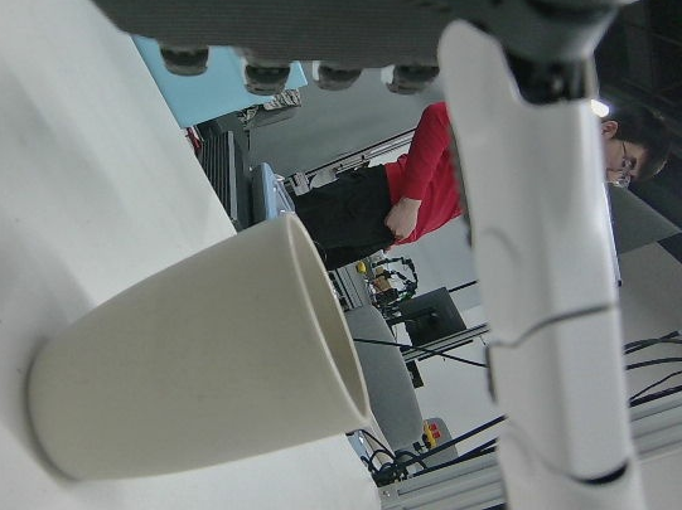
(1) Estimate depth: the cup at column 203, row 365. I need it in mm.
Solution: Estimated at 161 mm.
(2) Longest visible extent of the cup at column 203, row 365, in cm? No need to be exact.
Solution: That's around 12 cm.
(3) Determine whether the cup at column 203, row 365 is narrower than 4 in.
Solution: yes
